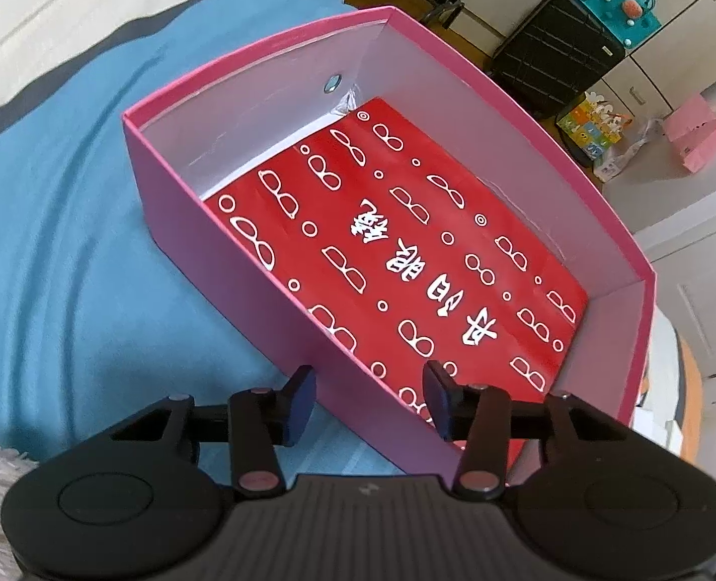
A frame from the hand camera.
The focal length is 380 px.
For this image, determine the depth of the red patterned packet located at (412, 256). Tell me briefly. Close to 0.242 m.
Length of the straight line joining the red patterned packet located at (412, 256) and the pink box located at (241, 296)? Tell me briefly. It comes to 0.122 m.
The surface at (622, 131) closer than the pink box located at (241, 296)? No.
Which one is more in the foreground, the surface at (179, 219) or the surface at (602, 293)? Tell me briefly. The surface at (179, 219) is the nearer one.
Which would the camera see as farther away: the surface at (99, 32) or the surface at (561, 78)? Tell me briefly. I think the surface at (561, 78).
Where along the depth axis is the surface at (236, 16), counting from the camera? Tell me briefly. The depth is 0.306 m.
Say the depth of the surface at (288, 418). Tell me briefly. 0.097 m or so.
